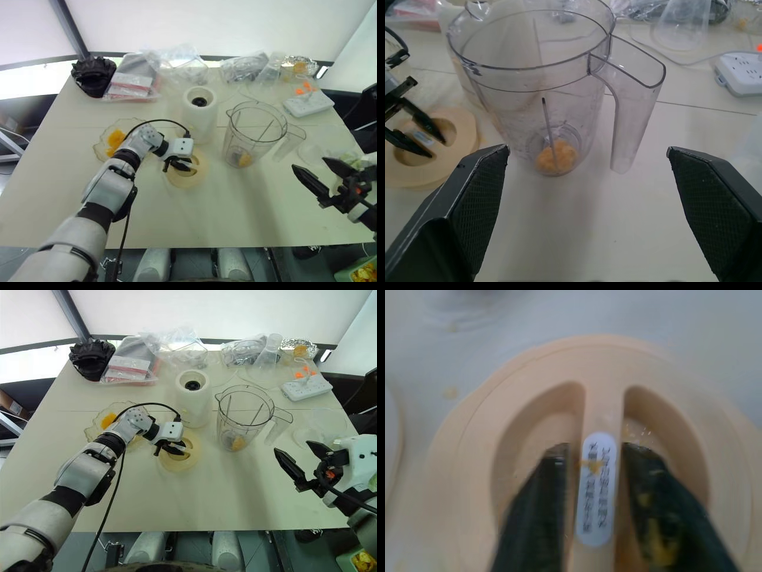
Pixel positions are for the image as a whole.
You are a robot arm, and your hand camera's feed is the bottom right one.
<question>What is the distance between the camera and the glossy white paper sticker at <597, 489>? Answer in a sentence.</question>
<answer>In this image, the depth of the glossy white paper sticker at <597, 489> is roughly 0.083 metres.</answer>
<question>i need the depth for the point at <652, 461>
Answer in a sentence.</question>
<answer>In this image, the depth of the point at <652, 461> is roughly 0.082 metres.</answer>
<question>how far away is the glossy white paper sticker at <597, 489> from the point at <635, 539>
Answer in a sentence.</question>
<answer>The distance from the point at <635, 539> to the glossy white paper sticker at <597, 489> is 0.020 metres.</answer>
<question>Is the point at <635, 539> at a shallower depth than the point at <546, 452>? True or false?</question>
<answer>True</answer>
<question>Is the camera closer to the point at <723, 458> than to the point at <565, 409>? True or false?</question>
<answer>True</answer>
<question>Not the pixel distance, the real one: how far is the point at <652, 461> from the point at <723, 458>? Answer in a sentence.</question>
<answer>A string stretched from the point at <652, 461> to the point at <723, 458> would measure 0.031 metres.</answer>
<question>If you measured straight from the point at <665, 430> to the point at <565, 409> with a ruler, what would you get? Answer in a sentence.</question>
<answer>The Euclidean distance from the point at <665, 430> to the point at <565, 409> measures 0.047 metres.</answer>
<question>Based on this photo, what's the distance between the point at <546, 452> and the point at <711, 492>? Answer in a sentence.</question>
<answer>In the real scene, the point at <546, 452> and the point at <711, 492> are separated by 0.066 metres, point to point.</answer>
